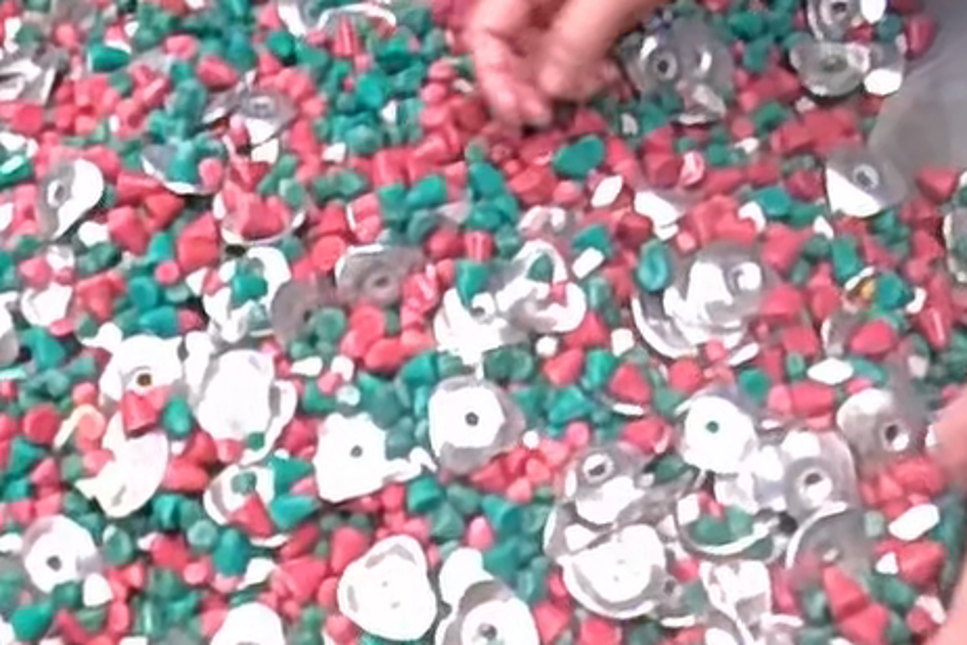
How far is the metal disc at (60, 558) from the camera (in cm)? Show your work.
Opposite edges: (22, 565), (93, 540)
True size ≈ 2.9 cm
Size in pixels = √((93 − 22)² + (565 − 540)²) = 75 px
Focal length ≈ 1460 px
Depth = focal length × true size ÷ size in pixels = 1460 × 2.9 ÷ 75 = 56.5 cm
